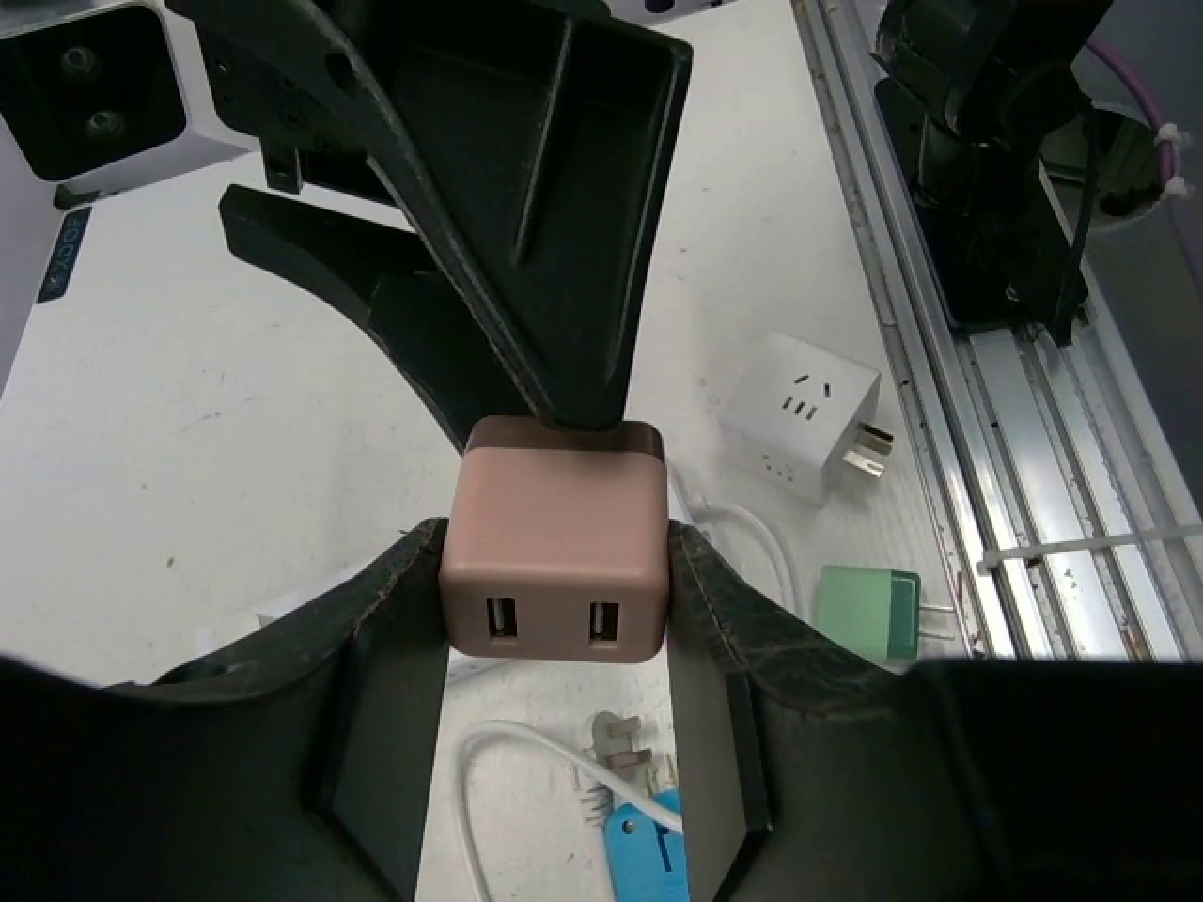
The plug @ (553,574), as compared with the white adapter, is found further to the left in the image.
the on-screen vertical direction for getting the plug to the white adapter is up
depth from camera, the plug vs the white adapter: closer
